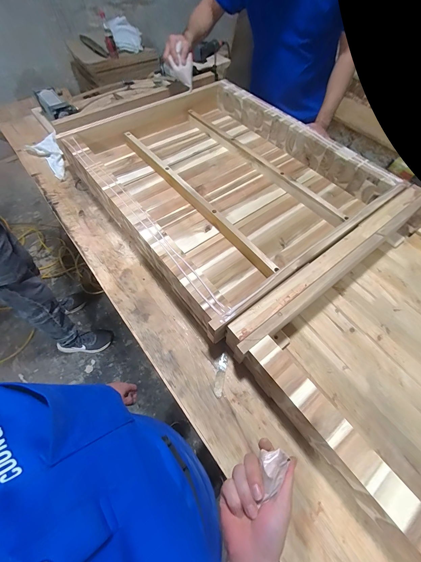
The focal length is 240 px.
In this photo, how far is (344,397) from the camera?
1.684 feet

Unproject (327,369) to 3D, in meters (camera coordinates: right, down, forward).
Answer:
(0.259, 0.196, 0.543)

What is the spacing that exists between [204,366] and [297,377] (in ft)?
0.652

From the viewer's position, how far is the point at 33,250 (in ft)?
5.402

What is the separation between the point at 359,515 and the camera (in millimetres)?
422

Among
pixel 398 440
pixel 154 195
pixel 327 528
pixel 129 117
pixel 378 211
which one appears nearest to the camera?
pixel 327 528

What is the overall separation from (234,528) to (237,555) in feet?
0.068

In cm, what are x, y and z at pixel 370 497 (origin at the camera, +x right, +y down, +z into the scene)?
(24.1, 32.6, 36.8)

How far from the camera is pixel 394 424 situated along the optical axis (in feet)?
1.609

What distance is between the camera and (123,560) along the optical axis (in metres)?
0.168

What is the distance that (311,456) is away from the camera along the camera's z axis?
0.463 m

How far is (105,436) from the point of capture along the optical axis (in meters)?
0.218

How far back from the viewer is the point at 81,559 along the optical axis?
147 mm

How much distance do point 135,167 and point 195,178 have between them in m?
0.215

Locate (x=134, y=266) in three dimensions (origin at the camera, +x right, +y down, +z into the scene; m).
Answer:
(-0.208, -0.040, 0.673)

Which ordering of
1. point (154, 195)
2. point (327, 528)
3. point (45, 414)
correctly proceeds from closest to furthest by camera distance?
point (45, 414), point (327, 528), point (154, 195)

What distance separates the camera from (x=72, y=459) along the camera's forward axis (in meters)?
0.188

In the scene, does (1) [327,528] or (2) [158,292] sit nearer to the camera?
(1) [327,528]

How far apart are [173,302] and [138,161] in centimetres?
54.7

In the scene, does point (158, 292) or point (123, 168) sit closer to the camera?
point (158, 292)

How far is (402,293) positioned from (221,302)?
1.651 feet

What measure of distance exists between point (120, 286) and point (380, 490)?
63.0cm

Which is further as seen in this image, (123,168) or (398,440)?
(123,168)
